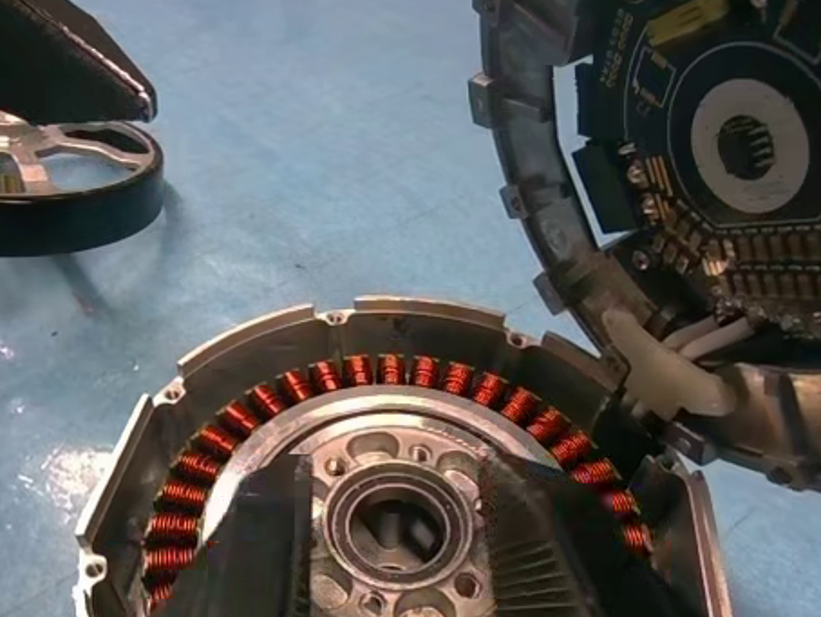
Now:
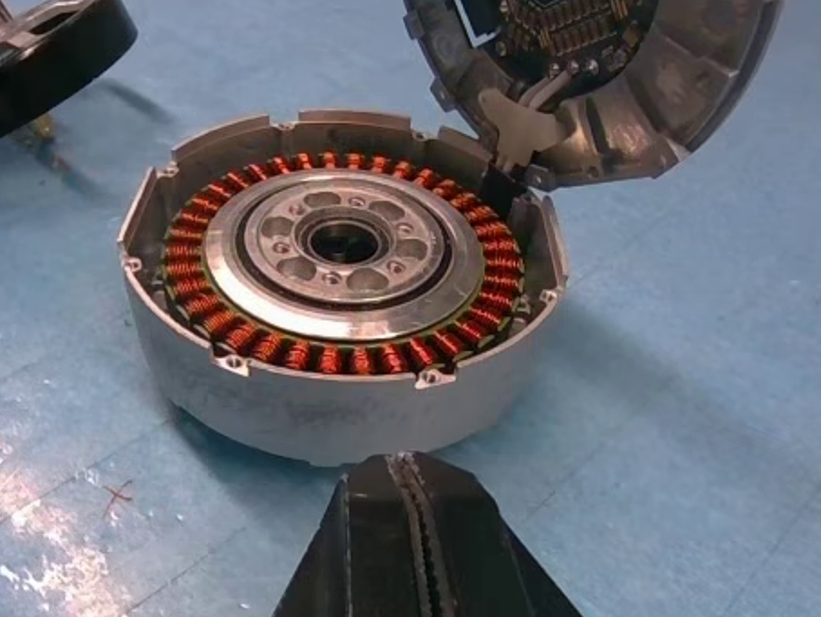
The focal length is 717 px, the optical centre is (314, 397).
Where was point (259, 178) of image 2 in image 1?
[294, 397]
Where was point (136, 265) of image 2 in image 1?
[100, 567]
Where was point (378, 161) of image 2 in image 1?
[457, 373]
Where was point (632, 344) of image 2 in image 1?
out of view
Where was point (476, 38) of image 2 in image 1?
[603, 236]
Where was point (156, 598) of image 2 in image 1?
out of view
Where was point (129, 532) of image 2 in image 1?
out of view
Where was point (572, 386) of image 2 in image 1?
out of view
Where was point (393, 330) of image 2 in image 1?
out of view
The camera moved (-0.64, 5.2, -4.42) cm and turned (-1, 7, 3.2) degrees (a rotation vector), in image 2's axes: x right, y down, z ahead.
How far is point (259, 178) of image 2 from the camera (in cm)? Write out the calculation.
Match in image 1: (294, 397)
Lens distortion: small
With the camera's turn undone = (294, 397) rotated by (1, -7, -3.2) degrees = (205, 388)
Parallax in y = 388 − 178 = 210 px
Pixels from centre = 388 − 397 = -9 px
Depth = (focal length × move down − pixels from centre × move ahead) ÷ parallax = (717 × 5.2 − (-9) × (-4.42)) ÷ 210 = (3728.4 − 39.78) ÷ 210 = 3688.62 ÷ 210 = 17.6 cm
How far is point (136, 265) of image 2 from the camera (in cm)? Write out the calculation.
Match in image 1: (100, 567)
Lens distortion: small
With the camera's turn undone = (100, 567) rotated by (1, -7, -3.2) degrees = (12, 576)
Parallax in y = 576 − 265 = 311 px
Pixels from centre = 576 − 397 = 179 px
Depth = (focal length × move down − pixels from centre × move ahead) ÷ parallax = (717 × 5.2 − 179 × (-4.42)) ÷ 311 = (3728.4 − (-791.18)) ÷ 311 = 4519.58 ÷ 311 = 14.5 cm
